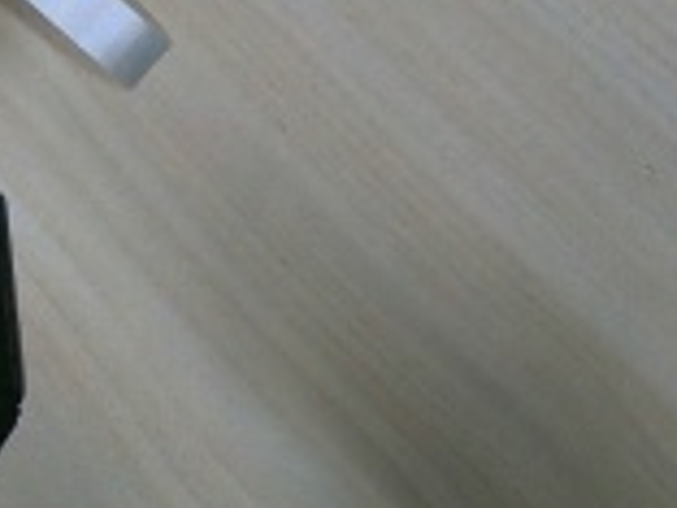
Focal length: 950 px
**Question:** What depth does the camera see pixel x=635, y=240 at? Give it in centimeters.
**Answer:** 14.2 cm

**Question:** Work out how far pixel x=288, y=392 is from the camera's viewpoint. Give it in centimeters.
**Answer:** 14.8 cm

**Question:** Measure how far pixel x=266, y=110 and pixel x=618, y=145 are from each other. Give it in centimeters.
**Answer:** 5.5 cm

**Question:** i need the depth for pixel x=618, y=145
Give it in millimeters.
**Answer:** 143 mm

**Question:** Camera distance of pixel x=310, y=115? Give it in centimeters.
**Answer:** 14.9 cm

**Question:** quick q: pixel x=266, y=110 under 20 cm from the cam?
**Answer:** yep

